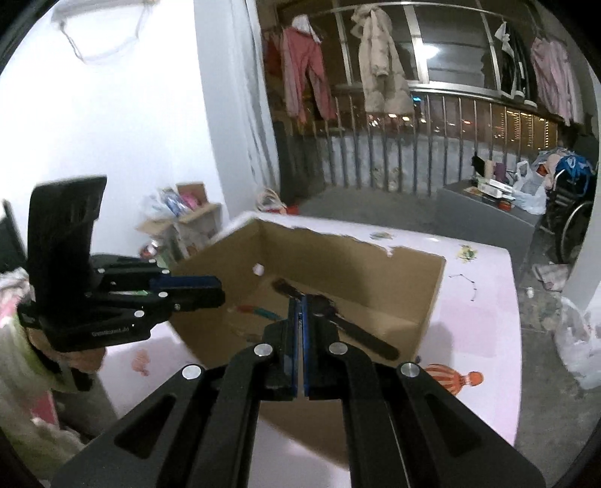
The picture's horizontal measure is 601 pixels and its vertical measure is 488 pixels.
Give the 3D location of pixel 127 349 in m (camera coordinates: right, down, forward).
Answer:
(-0.287, 0.169, 0.282)

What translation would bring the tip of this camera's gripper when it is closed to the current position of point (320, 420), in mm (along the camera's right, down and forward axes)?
(21, 137, 57)

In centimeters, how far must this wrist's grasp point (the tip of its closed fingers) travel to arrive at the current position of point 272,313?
21.2

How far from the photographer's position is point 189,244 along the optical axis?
50.65 inches

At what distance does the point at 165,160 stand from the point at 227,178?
1.915 ft

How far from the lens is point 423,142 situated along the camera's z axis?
65.32 inches

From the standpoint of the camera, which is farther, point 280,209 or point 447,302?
point 280,209

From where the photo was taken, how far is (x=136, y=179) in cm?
121.3

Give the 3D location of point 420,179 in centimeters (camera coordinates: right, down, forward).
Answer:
(111.9, -63.2, 184.0)

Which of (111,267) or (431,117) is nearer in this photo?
(111,267)

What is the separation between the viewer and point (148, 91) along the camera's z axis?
1.046 metres

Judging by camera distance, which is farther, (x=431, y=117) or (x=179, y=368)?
(x=431, y=117)

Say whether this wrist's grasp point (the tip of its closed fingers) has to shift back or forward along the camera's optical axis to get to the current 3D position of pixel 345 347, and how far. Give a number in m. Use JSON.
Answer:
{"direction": "back", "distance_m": 0.050}

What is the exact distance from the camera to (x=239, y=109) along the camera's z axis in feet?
3.822

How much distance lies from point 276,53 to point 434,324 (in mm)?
1993

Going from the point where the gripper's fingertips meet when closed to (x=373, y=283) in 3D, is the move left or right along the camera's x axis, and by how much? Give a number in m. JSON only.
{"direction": "right", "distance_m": 0.096}

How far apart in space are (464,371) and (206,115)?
1.367 metres

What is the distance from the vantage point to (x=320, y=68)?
1481 millimetres

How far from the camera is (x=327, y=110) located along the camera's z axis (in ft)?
5.616

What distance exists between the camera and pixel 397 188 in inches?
78.83

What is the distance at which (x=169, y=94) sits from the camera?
1.050m

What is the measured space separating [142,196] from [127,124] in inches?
20.56

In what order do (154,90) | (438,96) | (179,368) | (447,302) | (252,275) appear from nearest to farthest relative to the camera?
(179,368) → (447,302) → (252,275) → (154,90) → (438,96)

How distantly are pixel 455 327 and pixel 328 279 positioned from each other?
0.657 feet

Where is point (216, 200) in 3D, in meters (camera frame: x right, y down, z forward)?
(-0.483, -0.288, 1.297)

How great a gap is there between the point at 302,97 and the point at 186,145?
908 millimetres

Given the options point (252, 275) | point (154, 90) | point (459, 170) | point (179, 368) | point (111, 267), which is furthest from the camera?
point (459, 170)
